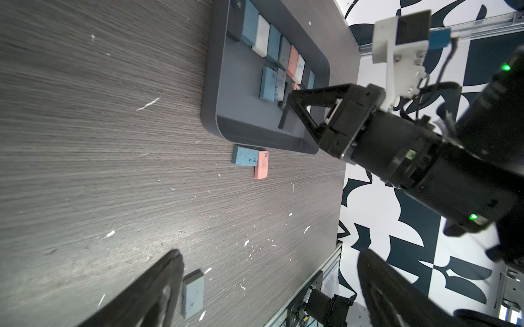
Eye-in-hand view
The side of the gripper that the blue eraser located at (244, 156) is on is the left.
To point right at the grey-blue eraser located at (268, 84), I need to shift 0.3 centimeters to the right and 5.4 centimeters up.
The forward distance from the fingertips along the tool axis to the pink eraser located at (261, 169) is 20.0 centimeters.
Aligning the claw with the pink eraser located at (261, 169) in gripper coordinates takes 0.9 centimeters to the left and 6.6 centimeters down.
